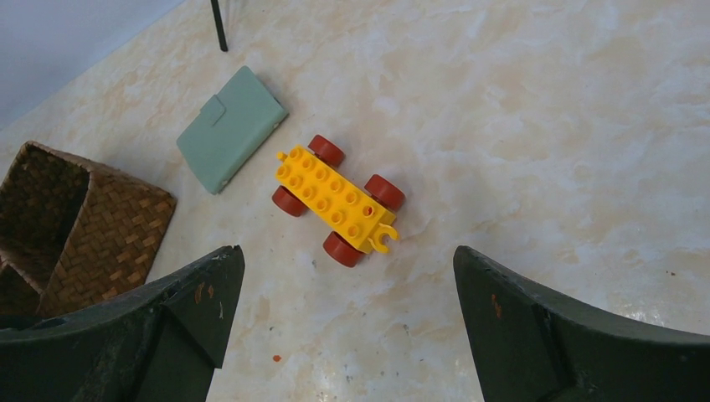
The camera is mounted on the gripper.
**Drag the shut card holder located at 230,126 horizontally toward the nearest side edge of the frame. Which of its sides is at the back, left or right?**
Right.

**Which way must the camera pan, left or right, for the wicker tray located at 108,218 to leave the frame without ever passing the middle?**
Right.

